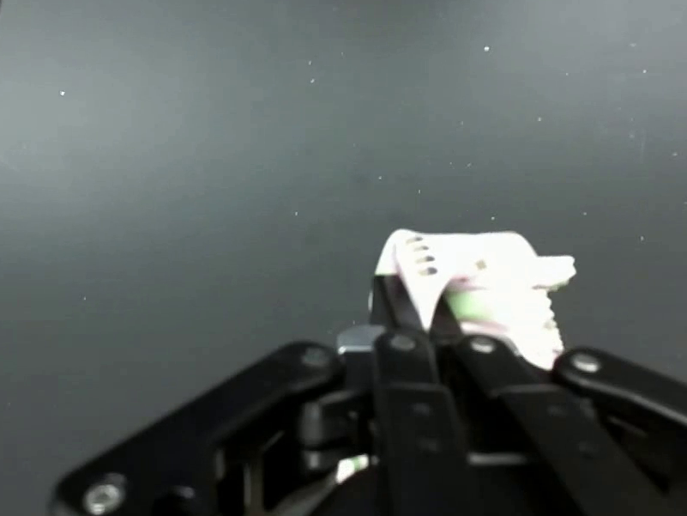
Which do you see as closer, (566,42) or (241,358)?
(566,42)

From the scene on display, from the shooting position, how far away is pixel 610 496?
0.267 feet

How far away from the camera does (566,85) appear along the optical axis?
433mm

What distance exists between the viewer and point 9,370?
49.8cm

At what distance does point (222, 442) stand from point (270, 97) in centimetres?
39.2

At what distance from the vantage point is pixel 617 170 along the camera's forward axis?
0.432 m

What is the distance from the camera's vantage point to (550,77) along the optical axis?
1.423ft

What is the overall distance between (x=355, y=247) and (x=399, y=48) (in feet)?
0.471

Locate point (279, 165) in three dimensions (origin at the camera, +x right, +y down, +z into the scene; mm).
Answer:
(-48, -68, 459)

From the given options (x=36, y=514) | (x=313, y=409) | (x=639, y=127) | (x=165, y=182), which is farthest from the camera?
(x=165, y=182)

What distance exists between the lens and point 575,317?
441mm

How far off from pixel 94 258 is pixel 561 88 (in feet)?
1.191

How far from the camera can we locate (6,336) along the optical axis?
49.6 cm

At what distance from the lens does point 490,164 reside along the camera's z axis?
44.1cm

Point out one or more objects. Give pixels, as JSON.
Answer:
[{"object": "cloth", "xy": [515, 288]}]

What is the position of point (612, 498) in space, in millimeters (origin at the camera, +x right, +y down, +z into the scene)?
(33, 30, 81)

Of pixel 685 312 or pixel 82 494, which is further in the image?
pixel 685 312

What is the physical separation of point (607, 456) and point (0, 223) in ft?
1.675
